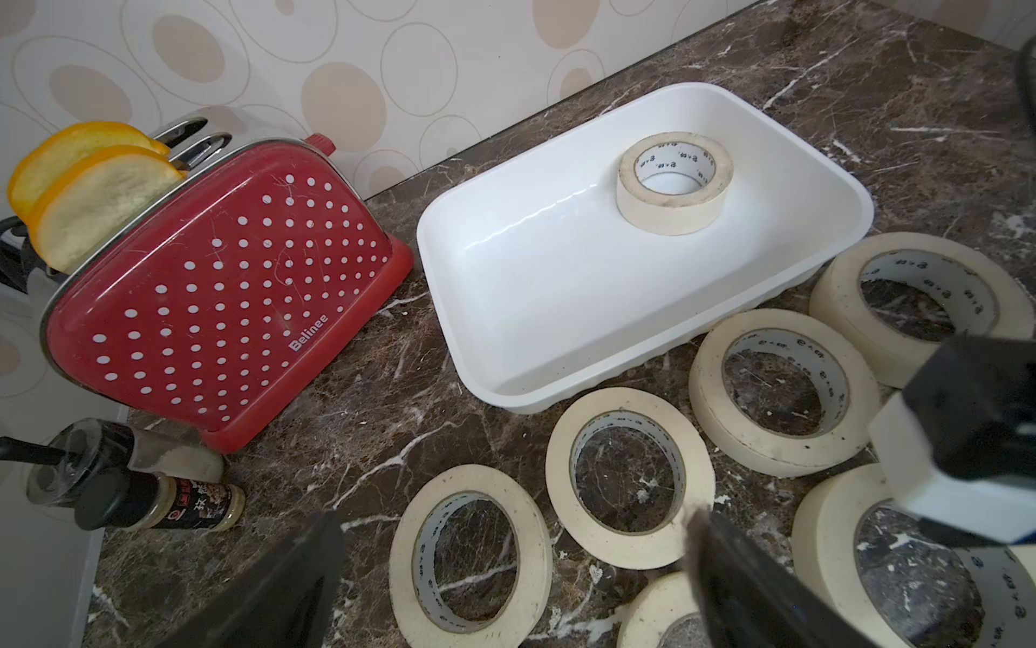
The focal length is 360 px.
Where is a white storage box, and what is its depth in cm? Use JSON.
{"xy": [531, 281], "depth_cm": 39.8}
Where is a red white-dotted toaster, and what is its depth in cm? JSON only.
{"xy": [224, 303], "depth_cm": 29.9}
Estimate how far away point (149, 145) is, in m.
0.292
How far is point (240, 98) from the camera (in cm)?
43.8
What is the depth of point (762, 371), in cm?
30.7
